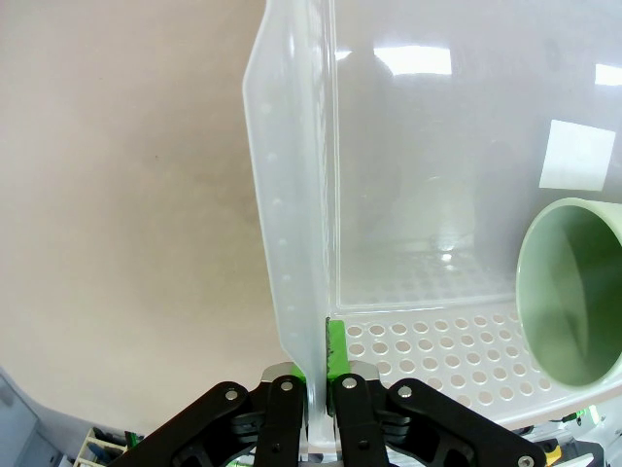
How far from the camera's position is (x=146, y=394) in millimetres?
285

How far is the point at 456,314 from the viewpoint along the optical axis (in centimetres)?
19.9

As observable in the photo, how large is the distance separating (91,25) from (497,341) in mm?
276

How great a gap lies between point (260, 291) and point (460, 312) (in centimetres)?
12.2

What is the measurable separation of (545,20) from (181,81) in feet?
0.574

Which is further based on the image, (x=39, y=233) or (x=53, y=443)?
(x=53, y=443)

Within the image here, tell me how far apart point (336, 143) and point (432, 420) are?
4.76 inches

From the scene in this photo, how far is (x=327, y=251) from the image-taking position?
18.2cm

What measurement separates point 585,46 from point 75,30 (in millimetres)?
259

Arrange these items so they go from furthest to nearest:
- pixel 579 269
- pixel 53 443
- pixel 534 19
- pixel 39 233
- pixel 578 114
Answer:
pixel 53 443 → pixel 39 233 → pixel 579 269 → pixel 578 114 → pixel 534 19

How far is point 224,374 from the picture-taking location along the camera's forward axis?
252 millimetres

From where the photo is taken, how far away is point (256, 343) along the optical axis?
0.230 meters

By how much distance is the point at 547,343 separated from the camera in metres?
0.154

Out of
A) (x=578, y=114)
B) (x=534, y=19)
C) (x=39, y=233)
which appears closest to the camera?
(x=534, y=19)

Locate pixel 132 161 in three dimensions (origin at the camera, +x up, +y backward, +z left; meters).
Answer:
(0.041, -0.166, 0.093)

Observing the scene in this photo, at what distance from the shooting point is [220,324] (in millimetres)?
222

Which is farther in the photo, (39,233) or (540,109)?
(39,233)

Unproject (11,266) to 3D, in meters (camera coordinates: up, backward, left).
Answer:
(-0.023, -0.218, 0.251)

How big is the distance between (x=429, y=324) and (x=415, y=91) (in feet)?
0.425

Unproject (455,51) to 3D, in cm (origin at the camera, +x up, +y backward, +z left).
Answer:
(8.2, -13.1, -6.4)

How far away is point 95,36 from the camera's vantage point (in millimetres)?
130

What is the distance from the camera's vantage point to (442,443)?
7.9 cm

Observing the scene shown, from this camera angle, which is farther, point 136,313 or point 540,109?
point 136,313
